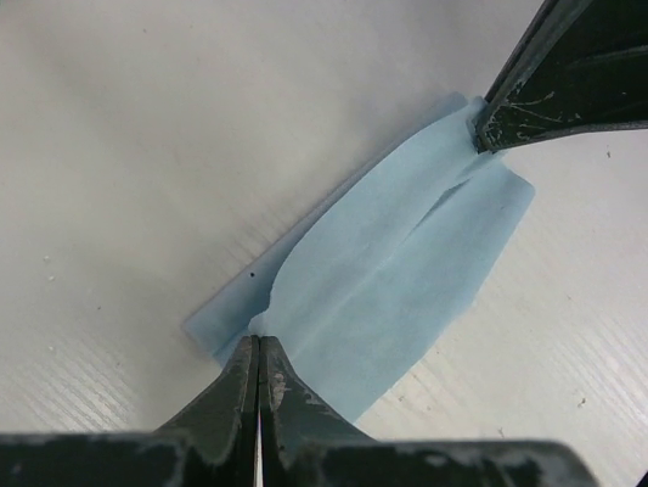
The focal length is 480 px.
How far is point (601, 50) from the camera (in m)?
0.122
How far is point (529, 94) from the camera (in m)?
0.138
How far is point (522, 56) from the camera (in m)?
0.135
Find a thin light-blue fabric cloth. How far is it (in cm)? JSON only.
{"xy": [393, 268], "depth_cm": 17.8}
